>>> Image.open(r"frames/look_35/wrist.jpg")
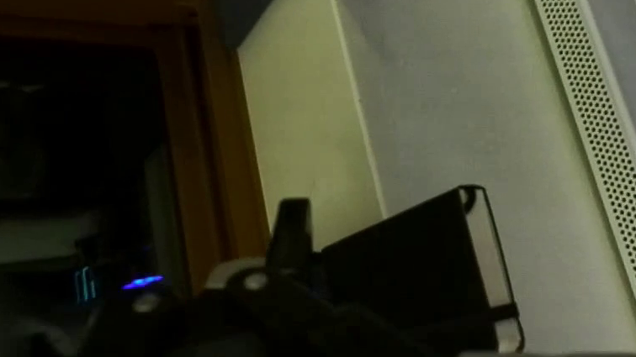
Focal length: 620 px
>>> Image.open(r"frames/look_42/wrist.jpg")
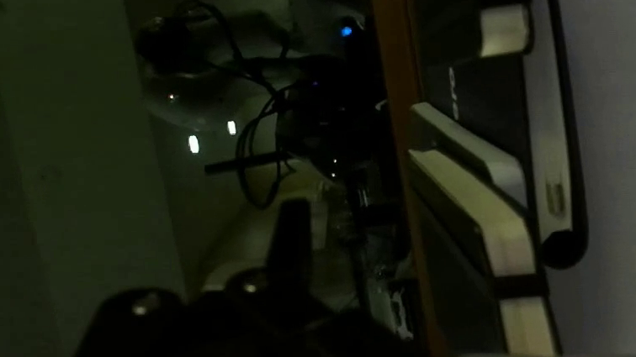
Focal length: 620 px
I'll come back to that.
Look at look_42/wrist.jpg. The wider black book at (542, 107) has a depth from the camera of 19.5 cm.
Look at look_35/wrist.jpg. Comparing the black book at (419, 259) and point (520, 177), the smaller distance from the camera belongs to the black book at (419, 259).
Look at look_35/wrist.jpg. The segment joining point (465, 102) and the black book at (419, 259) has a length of 16.7 cm.
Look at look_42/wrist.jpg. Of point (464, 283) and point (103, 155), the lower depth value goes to point (464, 283).
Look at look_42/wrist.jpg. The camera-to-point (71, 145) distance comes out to 412.9 cm.
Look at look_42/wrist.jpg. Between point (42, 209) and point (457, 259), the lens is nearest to point (457, 259).
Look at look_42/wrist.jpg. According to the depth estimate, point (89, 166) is 414.3 cm from the camera.
